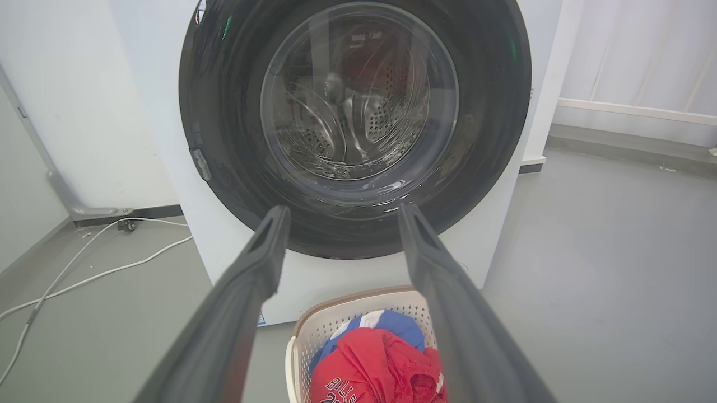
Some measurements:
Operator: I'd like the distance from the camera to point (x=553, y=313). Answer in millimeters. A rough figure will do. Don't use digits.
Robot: six hundred fifty-five millimetres
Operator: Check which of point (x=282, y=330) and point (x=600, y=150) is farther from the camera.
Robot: point (x=600, y=150)
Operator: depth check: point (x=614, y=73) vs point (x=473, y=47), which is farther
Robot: point (x=614, y=73)
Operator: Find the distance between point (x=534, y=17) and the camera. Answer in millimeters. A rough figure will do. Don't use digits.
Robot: three hundred eighty-five millimetres
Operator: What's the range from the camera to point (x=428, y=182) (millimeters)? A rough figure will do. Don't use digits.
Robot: four hundred seventy-nine millimetres
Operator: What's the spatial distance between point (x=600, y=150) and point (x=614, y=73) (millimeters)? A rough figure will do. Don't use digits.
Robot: four hundred thirty-three millimetres
